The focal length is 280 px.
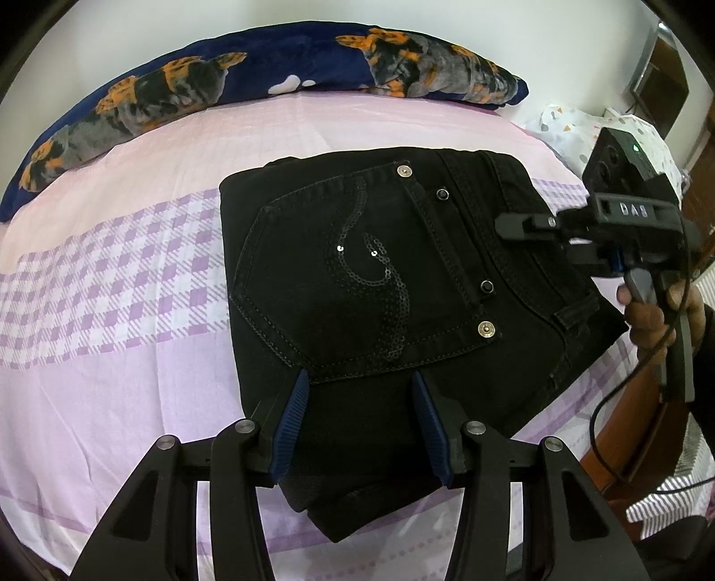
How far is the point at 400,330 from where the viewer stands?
134 millimetres

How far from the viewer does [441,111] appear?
38.0cm

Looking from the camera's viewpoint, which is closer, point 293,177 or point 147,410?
point 147,410

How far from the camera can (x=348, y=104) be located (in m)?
0.33

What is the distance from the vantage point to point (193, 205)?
0.19m

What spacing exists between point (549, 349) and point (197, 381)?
210 mm

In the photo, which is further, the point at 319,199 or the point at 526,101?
the point at 526,101

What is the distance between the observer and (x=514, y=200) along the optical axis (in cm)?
16.5

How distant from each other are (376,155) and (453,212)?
2.58 inches

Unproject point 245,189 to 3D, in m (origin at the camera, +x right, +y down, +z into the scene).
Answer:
(-0.076, -0.076, 0.163)

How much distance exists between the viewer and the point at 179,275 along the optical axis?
160mm

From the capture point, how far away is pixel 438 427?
0.257 feet

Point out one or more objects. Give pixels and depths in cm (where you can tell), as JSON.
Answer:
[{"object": "long navy pillow", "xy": [267, 75], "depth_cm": 27.5}, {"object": "white patterned pillow", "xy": [576, 130]}]

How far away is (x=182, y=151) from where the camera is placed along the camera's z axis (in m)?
0.23

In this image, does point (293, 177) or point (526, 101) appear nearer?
point (293, 177)

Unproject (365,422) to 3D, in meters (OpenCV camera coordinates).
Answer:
(0.003, 0.054, 0.115)

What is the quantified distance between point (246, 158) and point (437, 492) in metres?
0.31

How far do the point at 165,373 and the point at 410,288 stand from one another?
5.84 inches
